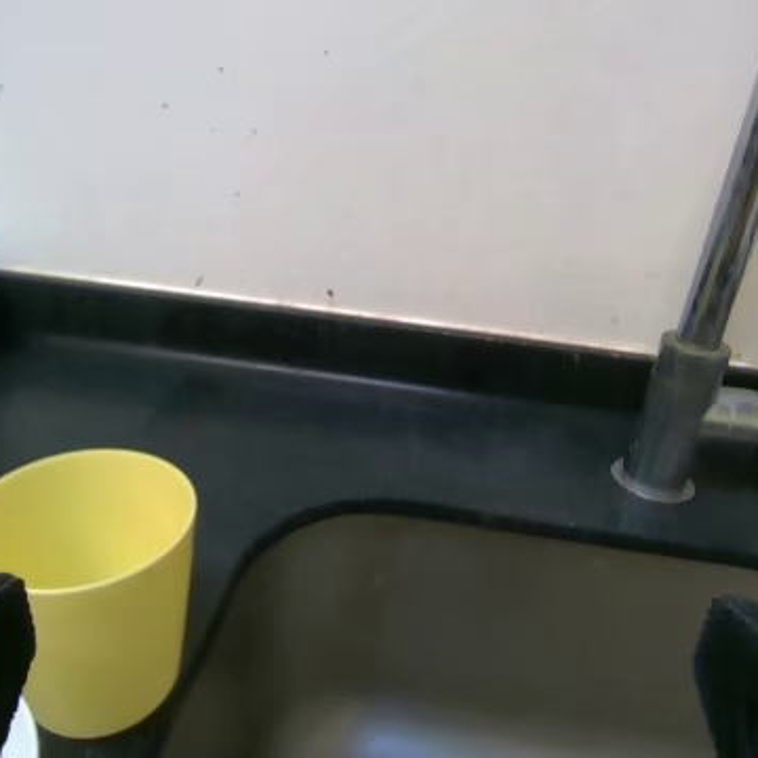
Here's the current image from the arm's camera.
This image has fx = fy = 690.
Question: The faucet at column 695, row 411 doesn't move. Which way, right or left, does the yellow cup at column 76, row 525 need to travel in the image to reach it?
Answer: right

Question: On screen, relative to the yellow cup at column 76, row 525, is the faucet at column 695, row 411 up or down?
Answer: up

